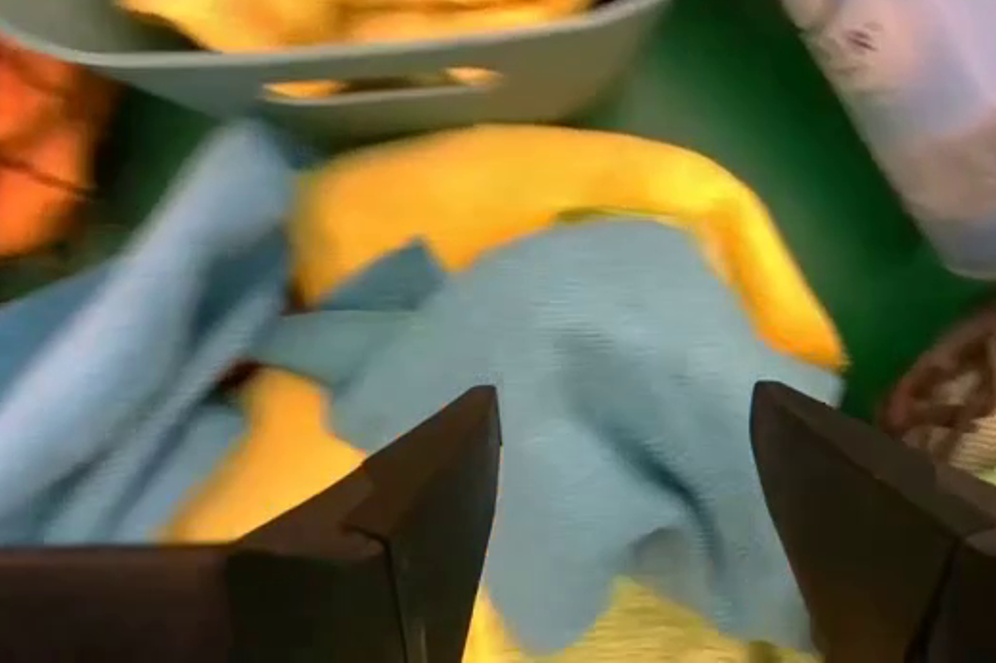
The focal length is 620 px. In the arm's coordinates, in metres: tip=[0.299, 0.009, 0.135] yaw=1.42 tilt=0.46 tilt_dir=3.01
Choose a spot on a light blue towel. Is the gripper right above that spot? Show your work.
Light blue towel: pixel (585, 359)
Spot straight below the gripper: (608, 413)
Error right in the image ≈ -0.006 m
Error up in the image ≈ 0.012 m
Image right, in the arm's axes = (cos(yaw), sin(yaw)) = (cos(1.42), sin(1.42)) = (0.150, 0.989)
Image up, in the arm's axes = (-sin(yaw), cos(yaw)) = (-0.989, 0.150)
Move = error right × image right + error up × image up = -0.006 × (0.150, 0.989) + 0.012 × (-0.989, 0.150) = (-0.013, -0.004) m
New position = tip + move = (0.299, 0.009) + (-0.013, -0.004) = (0.286, 0.005) m
Distance to move = √((-0.013)² + (-0.004)²) = 0.014 m
Lined up (within 0.02 m)? 0.014 < 0.02, so yes
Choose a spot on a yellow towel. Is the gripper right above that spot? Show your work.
Yellow towel: pixel (529, 194)
Spot straight below the gripper: (608, 413)
Error right in the image ≈ -0.023 m
Error up in the image ≈ 0.071 m
Image right, in the arm's axes = (cos(yaw), sin(yaw)) = (cos(1.42), sin(1.42)) = (0.150, 0.989)
Image up, in the arm's axes = (-sin(yaw), cos(yaw)) = (-0.989, 0.150)
Move = error right × image right + error up × image up = -0.023 × (0.150, 0.989) + 0.071 × (-0.989, 0.150) = (-0.074, -0.012) m
New position = tip + move = (0.299, 0.009) + (-0.074, -0.012) = (0.225, -0.003) m
Distance to move = √((-0.074)² + (-0.012)²) = 0.075 m
Lined up (within 0.02 m)? 0.075 ≥ 0.02, so no
